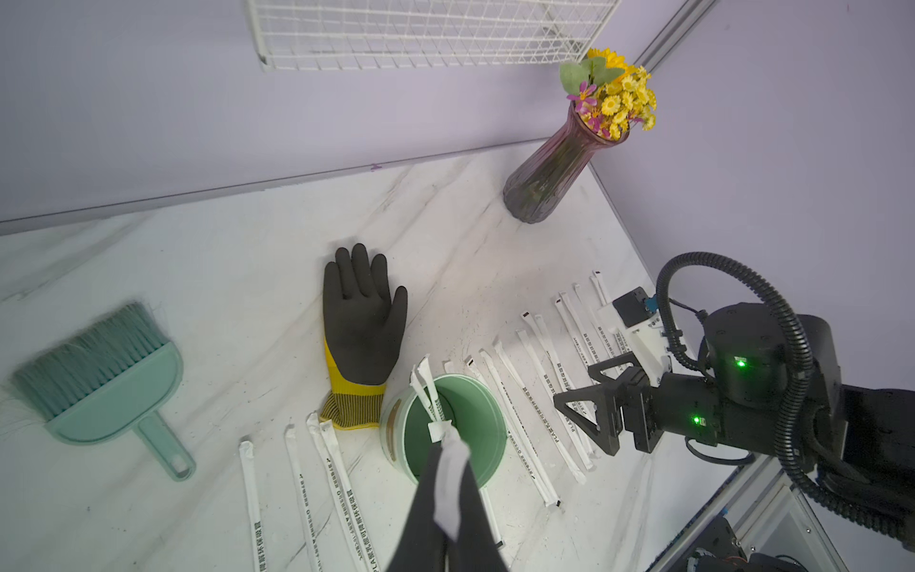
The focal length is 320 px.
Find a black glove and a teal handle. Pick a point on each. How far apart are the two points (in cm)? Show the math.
Black glove: at (363, 320), depth ≈ 44.9 cm
Teal handle: at (154, 432), depth ≈ 35.0 cm
Gap in the image plane ≈ 22.7 cm
Depth gap = 44.9 − 35.0 = 9.9 cm
Total distance = √(gap in the image plane² + depth gap²) = √(22.7² + 9.9²) = 24.8 cm
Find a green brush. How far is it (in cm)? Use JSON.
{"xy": [100, 384], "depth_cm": 34.6}
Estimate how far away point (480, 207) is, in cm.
60.4
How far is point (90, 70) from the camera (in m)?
0.298
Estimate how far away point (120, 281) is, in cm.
38.9
